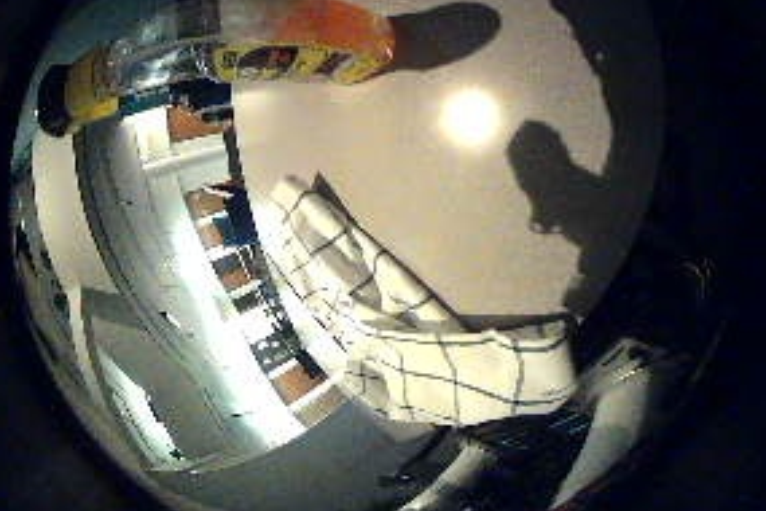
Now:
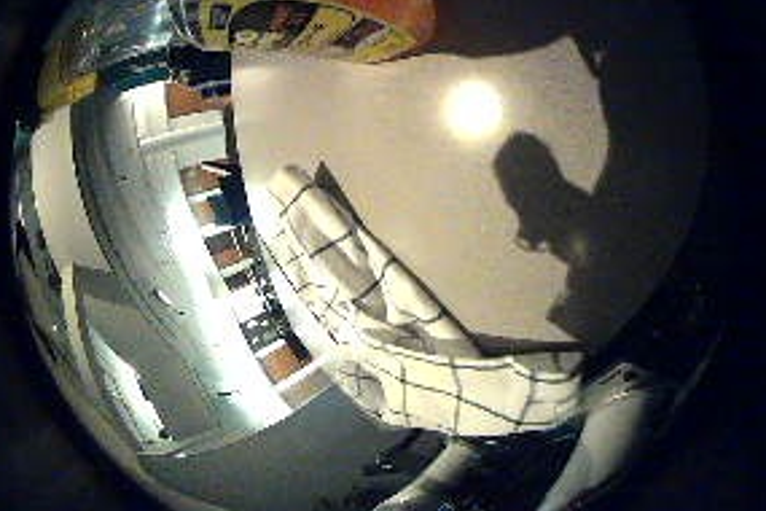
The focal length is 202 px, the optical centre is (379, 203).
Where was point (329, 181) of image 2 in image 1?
[325, 189]
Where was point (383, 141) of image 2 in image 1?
[365, 147]
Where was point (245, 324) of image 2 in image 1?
[256, 345]
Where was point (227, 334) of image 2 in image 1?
[237, 356]
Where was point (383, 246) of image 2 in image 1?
[375, 241]
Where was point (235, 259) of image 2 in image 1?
[243, 281]
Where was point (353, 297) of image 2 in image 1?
[350, 289]
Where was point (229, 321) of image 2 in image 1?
[240, 343]
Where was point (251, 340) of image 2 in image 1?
[262, 361]
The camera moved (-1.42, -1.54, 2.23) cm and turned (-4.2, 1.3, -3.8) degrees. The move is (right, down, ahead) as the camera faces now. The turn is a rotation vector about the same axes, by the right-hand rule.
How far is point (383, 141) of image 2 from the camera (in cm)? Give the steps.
Same point in image 1: (365, 147)
Lens distortion: small
Corrected for the turn = (365, 147) rotated by (4.2, -1.3, 3.8) degrees = (364, 130)
Disparity in x = 364 - 383 = -19 px
Pixels from centre = 364 - 379 = -15 px
Depth = (focal length * move right - pixels from centre * move ahead) / disparity = (202 * (-1.42) - (-15) * 2.23) / (-19) = (-286.84 - (-33.45)) / (-19) = -253.39 / (-19) = 13.3 cm
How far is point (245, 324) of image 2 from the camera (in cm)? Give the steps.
Same point in image 1: (256, 345)
Lens distortion: too large to triangulate
Estimated depth: about 404.2 cm
